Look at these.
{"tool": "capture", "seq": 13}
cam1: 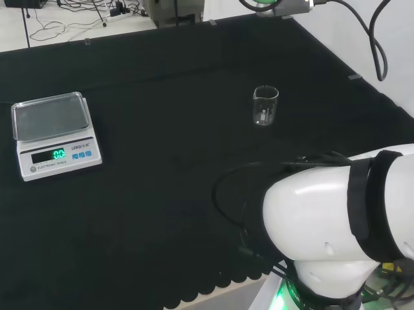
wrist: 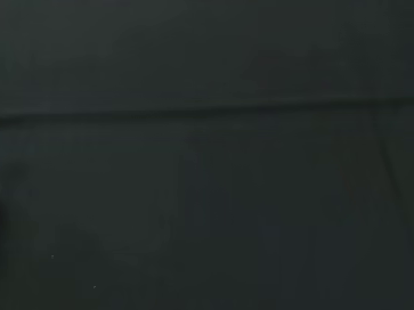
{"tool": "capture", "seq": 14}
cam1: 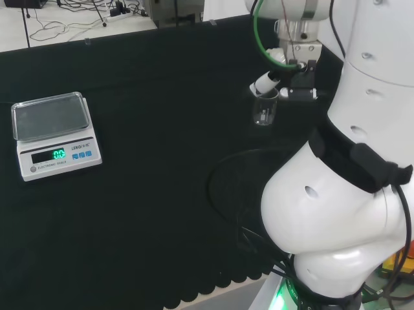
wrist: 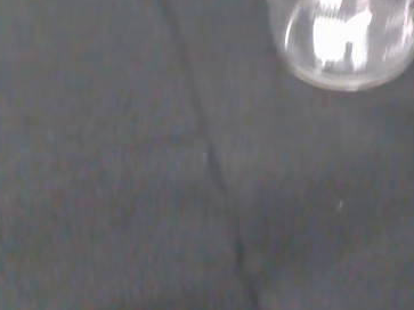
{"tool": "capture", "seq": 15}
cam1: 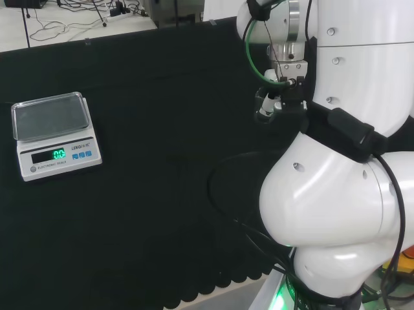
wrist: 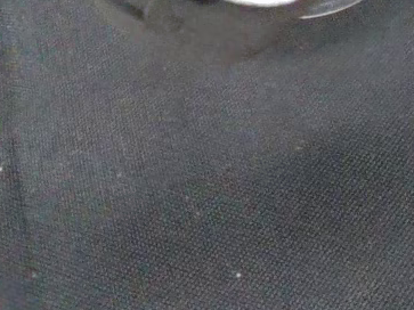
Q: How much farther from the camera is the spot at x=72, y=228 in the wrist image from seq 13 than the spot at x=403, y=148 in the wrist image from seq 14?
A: 424 mm
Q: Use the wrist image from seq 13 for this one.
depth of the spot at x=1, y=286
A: 638 mm
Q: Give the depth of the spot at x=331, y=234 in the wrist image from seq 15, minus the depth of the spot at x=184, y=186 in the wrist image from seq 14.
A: -126 mm
